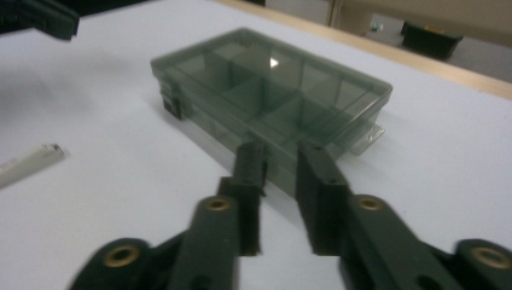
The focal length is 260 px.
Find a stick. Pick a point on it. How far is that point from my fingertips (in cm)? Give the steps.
Where the fingertips would meet: pixel (276, 160), depth ~ 11.2 cm
Stick: pixel (29, 163), depth ~ 21.7 cm
Ahead = object depth - fingertip depth = 21.7 - 11.2 = 10.5 cm
Right of the fingertips ~ -19.7 cm
Down from the fingertips ~ 0.9 cm
Straight-line distance = sqrt(ahead**2 + right**2 + down**2) = sqrt(10.5**2 + (-19.7)**2 + 0.9**2) = 22.3 cm
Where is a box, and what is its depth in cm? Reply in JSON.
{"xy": [272, 99], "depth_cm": 25.7}
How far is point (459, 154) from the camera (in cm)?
23.9
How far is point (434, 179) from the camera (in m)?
0.22
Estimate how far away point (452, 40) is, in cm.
169.4
